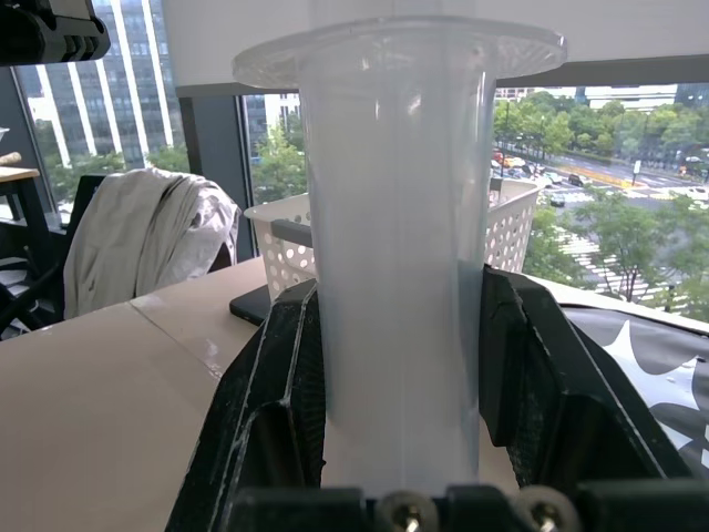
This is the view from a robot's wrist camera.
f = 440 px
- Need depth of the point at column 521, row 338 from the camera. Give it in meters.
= 0.069
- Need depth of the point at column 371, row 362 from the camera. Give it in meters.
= 0.081
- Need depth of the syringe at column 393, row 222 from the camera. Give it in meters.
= 0.074
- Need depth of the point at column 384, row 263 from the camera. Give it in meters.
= 0.076
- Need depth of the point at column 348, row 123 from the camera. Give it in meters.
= 0.072
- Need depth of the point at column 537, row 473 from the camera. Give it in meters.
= 0.065
